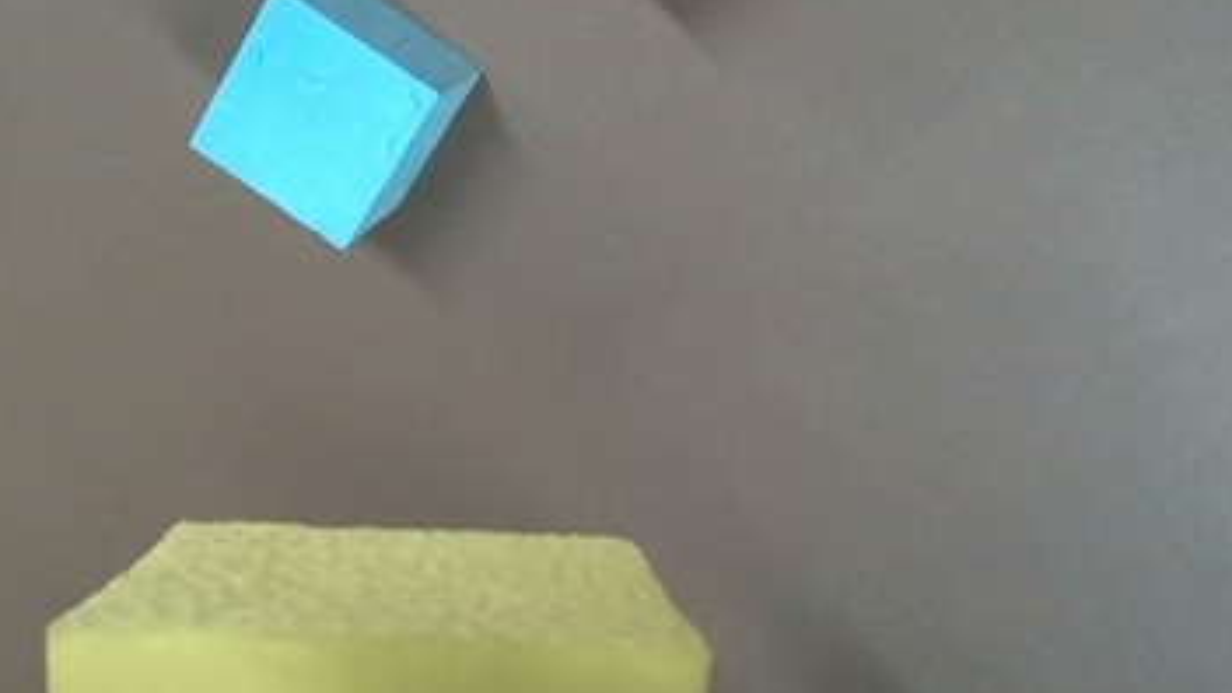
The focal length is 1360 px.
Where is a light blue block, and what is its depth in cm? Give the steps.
Location: (330, 117)
Opposite edges: (269, 197), (394, 10)
Apparent span = √((394 − 269)² + (197 − 10)²) = 225 px
Actual span ≈ 7.4 cm
Depth = focal length × actual span / apparent span = 1360 × 7.4 / 225 = 44.7 cm
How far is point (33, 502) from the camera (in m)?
0.55
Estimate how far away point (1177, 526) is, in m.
0.46
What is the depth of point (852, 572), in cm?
48.7
